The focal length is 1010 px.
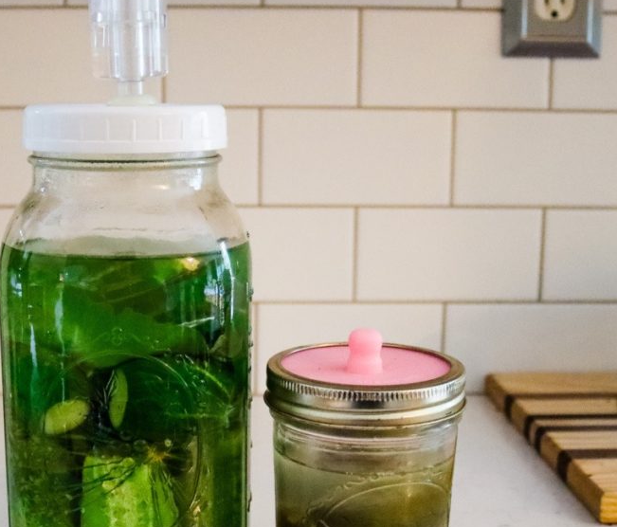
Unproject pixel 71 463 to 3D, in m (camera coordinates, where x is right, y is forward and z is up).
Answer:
(-0.13, 0.55, -0.11)

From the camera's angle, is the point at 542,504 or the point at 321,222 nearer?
the point at 542,504

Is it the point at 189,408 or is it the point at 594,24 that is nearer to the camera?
the point at 189,408

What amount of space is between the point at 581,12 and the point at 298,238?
0.37 m

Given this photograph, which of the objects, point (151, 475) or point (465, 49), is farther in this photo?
point (465, 49)

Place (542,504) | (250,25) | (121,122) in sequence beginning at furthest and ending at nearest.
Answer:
(250,25), (542,504), (121,122)

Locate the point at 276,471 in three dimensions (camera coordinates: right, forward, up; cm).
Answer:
(-2, 59, -12)

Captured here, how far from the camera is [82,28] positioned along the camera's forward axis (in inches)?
40.0

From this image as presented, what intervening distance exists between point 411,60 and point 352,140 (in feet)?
0.33

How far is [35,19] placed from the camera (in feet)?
3.33

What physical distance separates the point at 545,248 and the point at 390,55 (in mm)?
263

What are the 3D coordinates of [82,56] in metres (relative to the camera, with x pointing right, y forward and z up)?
(-0.22, 1.02, 0.21)

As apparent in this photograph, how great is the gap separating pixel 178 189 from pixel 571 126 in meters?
0.59

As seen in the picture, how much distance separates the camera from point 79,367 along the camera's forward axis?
54 cm

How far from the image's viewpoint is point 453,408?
55cm

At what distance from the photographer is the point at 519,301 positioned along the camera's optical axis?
3.57 ft

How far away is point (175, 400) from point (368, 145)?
1.78 feet

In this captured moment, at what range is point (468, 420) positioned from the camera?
1017 mm

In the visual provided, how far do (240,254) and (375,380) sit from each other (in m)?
0.11

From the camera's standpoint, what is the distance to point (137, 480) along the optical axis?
1.80 feet

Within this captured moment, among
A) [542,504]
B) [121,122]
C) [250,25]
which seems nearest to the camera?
[121,122]

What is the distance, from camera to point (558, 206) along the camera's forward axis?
3.51ft

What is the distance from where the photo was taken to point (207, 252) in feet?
1.85
